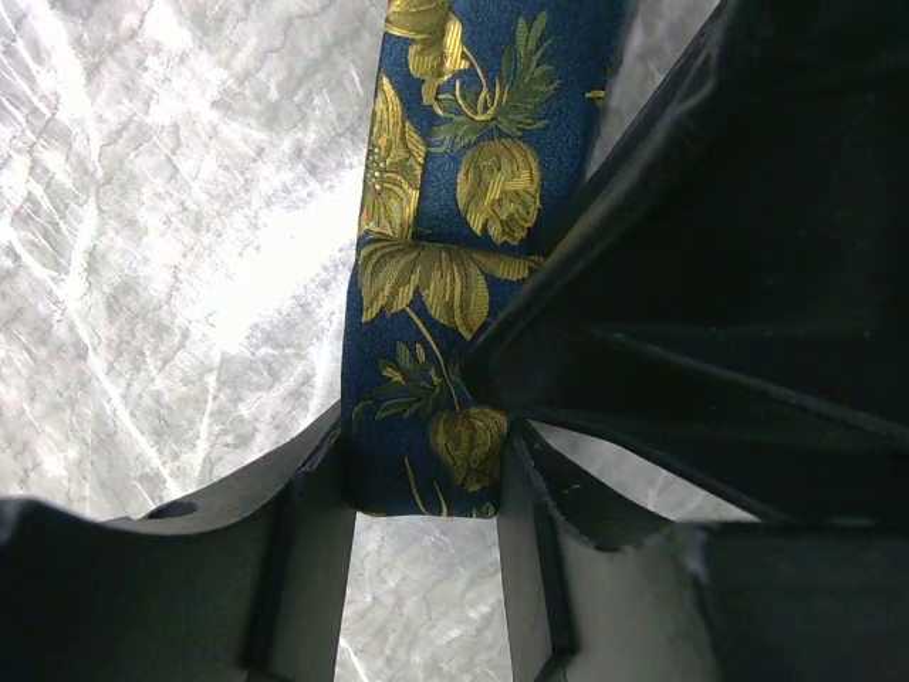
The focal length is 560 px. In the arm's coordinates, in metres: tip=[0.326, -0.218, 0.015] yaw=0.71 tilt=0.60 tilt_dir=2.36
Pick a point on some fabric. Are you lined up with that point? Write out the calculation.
Fabric: pixel (490, 85)
Going straight down, the gripper lands at: (430, 410)
Error right in the image ~ 0.014 m
Error up in the image ~ 0.078 m
Image right, in the arm's axes = (cos(yaw), sin(yaw)) = (cos(0.71), sin(0.71)) = (0.758, 0.652)
Image up, in the arm's axes = (-sin(yaw), cos(yaw)) = (-0.652, 0.758)
Move = error right * image right + error up * image up = 0.014 * (0.758, 0.652) + 0.078 * (-0.652, 0.758) = (-0.040, 0.068) m
New position = tip + move = (0.326, -0.218) + (-0.040, 0.068) = (0.286, -0.150) m
Length of the move = sqrt((-0.040)**2 + 0.068**2) = 0.079 m
Lined up (within 0.02 m)? 0.079 >= 0.02, so no
